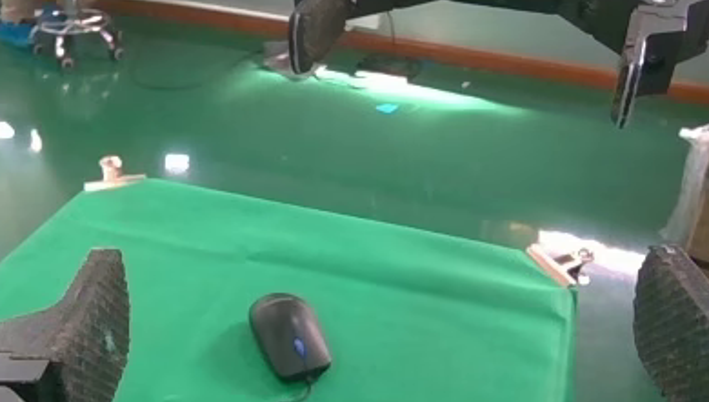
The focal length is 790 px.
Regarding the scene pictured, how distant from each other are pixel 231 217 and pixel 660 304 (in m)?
0.77

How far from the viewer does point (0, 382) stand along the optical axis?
0.11 meters

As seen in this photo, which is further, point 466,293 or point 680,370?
point 466,293

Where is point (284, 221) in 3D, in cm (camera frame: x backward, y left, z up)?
(-89.1, 7.9, -2.3)

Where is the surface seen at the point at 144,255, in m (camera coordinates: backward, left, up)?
(-0.820, 0.220, -0.057)

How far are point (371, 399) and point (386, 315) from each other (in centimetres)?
11.0

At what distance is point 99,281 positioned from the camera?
0.14 meters

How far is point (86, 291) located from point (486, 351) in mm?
631

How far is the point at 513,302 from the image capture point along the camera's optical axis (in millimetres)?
794

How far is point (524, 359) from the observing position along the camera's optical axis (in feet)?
2.39

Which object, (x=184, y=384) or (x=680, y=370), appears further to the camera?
(x=184, y=384)

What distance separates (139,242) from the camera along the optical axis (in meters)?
0.84

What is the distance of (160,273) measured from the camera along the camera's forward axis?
2.621 feet

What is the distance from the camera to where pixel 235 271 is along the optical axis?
0.81 meters

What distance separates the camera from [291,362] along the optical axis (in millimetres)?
680

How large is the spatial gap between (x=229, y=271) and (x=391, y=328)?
0.18 meters
